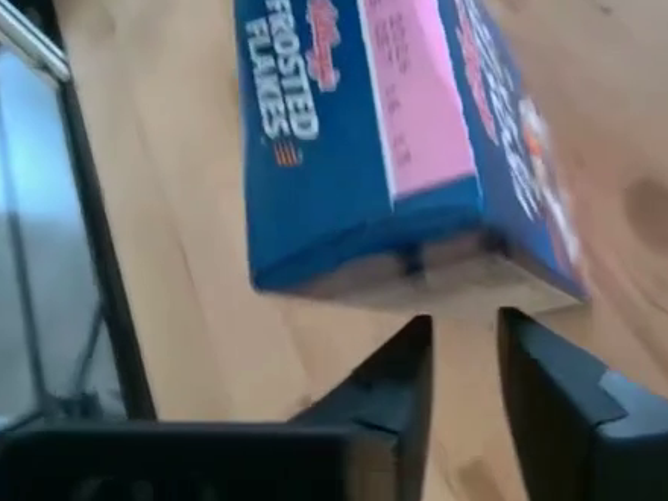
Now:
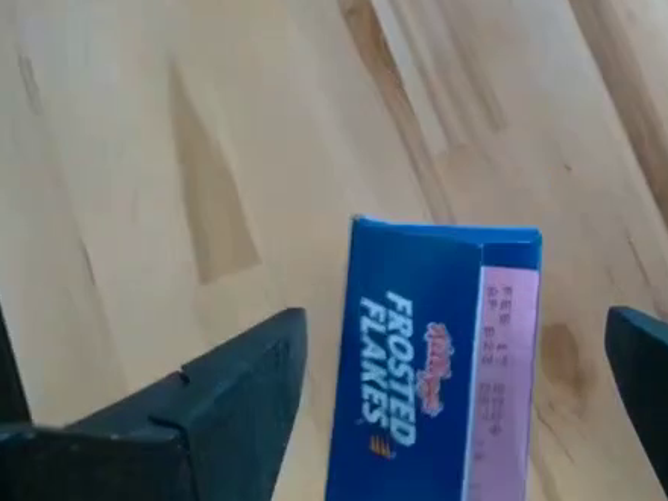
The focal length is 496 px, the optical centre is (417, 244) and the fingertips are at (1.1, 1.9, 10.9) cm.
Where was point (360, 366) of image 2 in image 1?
[254, 86]
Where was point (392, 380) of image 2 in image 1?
[284, 79]
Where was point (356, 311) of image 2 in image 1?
[245, 41]
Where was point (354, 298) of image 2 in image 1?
[241, 30]
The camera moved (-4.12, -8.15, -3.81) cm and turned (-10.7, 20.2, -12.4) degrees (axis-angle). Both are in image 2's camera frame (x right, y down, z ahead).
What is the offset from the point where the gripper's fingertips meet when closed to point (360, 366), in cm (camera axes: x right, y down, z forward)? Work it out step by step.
Match in image 1: (254, 86)
Lens distortion: small
With the camera's turn undone = (254, 86) rotated by (10.7, -20.2, 12.4) degrees = (60, -137)
Shift in y = -137 - 366 = -503 px
Pixels from centre = -137 - 244 = -381 px
Depth = (focal length × move down - pixels from centre × move ahead) / shift = (496 × (-8.15) - (-381) × (-3.81)) / (-503) = (-4042.4 - 1451.61) / (-503) = -5494.01 / (-503) = 10.9 cm
Right of the camera = (x - centre x) × depth / focal length = (360 - 417) × 10.9 / 496 = -1.3 cm
Down from the camera = (y - centre y) × depth / focal length = (366 - 244) × 10.9 / 496 = 2.7 cm
Offset = (right, down, depth) - fingertips = (-1.3, 2.7, 10.9) - (1.1, 1.9, 10.9) = (-2.4, 0.8, 0.0) cm
If I closed now, would that point be between the fingertips? maybe
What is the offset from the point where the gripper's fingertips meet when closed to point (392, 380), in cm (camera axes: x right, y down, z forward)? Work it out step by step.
Match in image 1: (284, 79)
Lens distortion: small
With the camera's turn undone = (284, 79) rotated by (10.7, -20.2, 12.4) degrees = (107, -129)
Shift in y = -129 - 380 = -509 px
Pixels from centre = -129 - 244 = -373 px
Depth = (focal length × move down - pixels from centre × move ahead) / shift = (496 × (-8.15) - (-373) × (-3.81)) / (-509) = (-4042.4 - 1421.13) / (-509) = -5463.53 / (-509) = 10.7 cm
Right of the camera = (x - centre x) × depth / focal length = (392 - 417) × 10.7 / 496 = -0.5 cm
Down from the camera = (y - centre y) × depth / focal length = (380 - 244) × 10.7 / 496 = 2.9 cm
Offset = (right, down, depth) - fingertips = (-0.5, 2.9, 10.7) - (1.1, 1.9, 10.9) = (-1.6, 1.0, -0.2) cm
If I closed now, would that point be between the fingertips? yes
